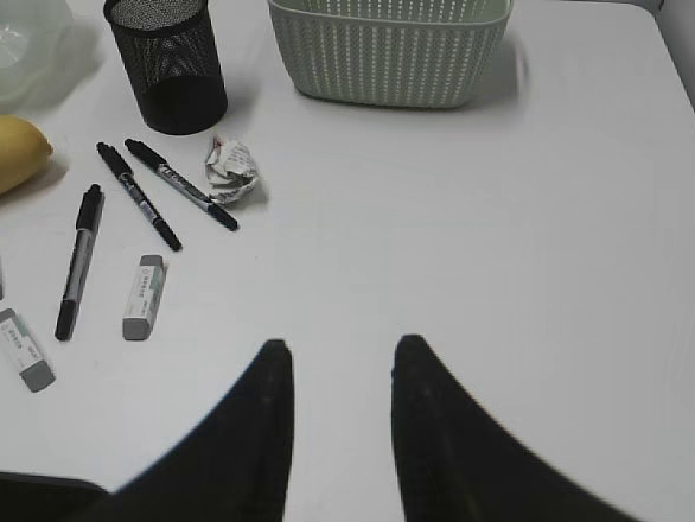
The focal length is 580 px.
The answer for where the eraser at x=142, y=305 is vertically in the image relative to the pen holder at x=164, y=36 is down.
Which way the pen holder at x=164, y=36 moves to reach the pale grey-green basket at x=369, y=52, left or right in the image: right.
In the image, the sideways direction toward the eraser for the gripper is left.
Along the image's vertical axis, the pale grey-green basket at x=369, y=52 is displaced from the eraser in this direction: up.
